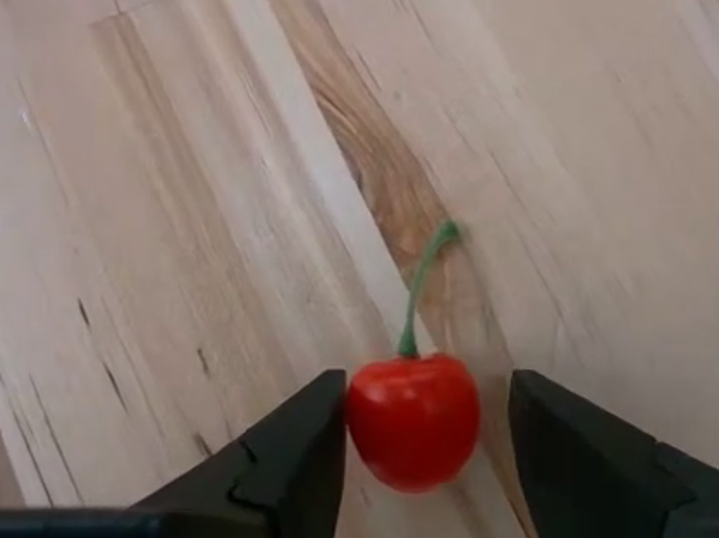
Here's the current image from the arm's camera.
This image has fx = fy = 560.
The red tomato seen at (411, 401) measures 0.023m across.
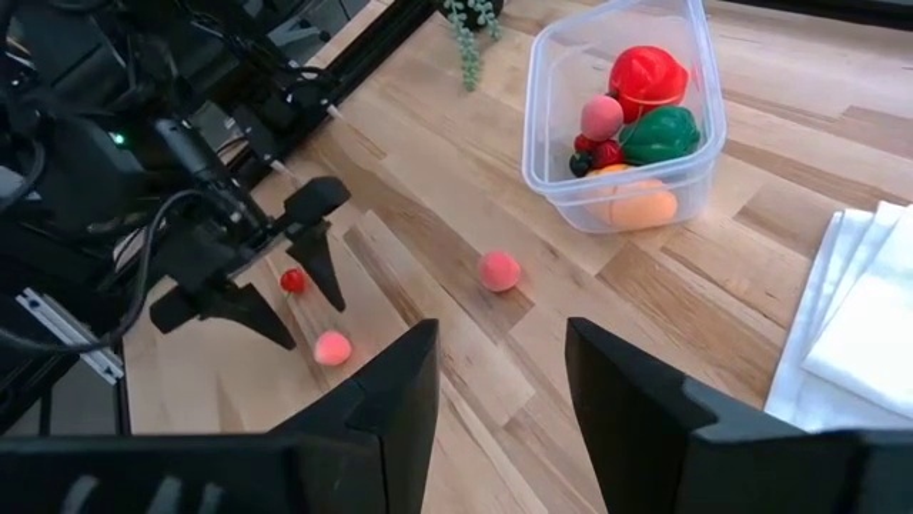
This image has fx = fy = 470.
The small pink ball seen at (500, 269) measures 0.031m across.
